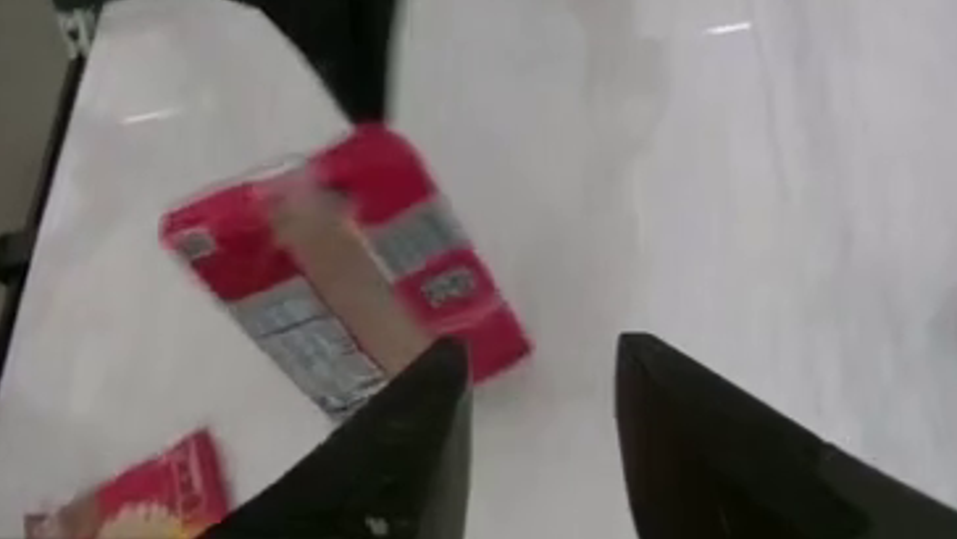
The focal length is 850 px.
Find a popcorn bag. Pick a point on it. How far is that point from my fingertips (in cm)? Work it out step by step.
Where the fingertips would meet: at (537, 369), depth ≈ 10.9 cm
Popcorn bag: at (327, 248), depth ≈ 33.8 cm
Ahead = object depth - fingertip depth = 33.8 - 10.9 = 22.9 cm
Right of the fingertips ≈ -6.1 cm
Down from the fingertips ≈ -0.9 cm
Distance = √(ahead² + right² + down²) = √(22.9² + (-6.1)² + (-0.9)²) = 23.7 cm
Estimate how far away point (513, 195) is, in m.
0.467
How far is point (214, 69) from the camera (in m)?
0.570
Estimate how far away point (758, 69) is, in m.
0.461
